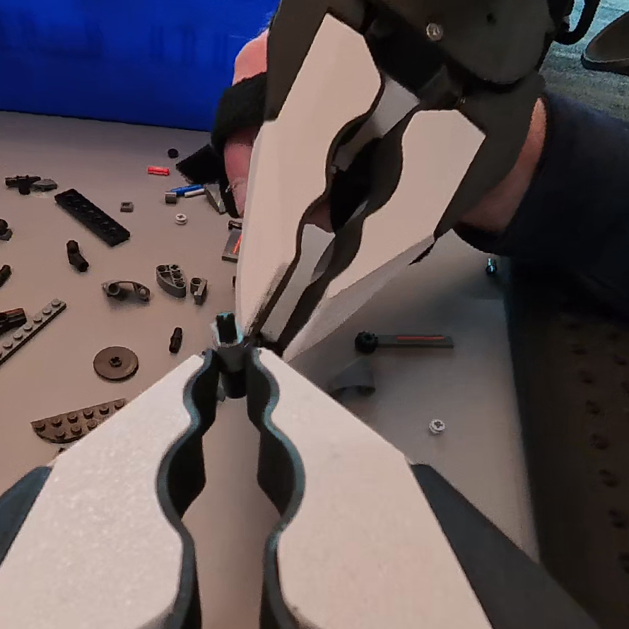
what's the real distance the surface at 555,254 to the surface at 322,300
21.8 cm.
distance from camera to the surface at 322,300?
17.4 cm.
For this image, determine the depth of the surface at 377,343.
34.5 cm.
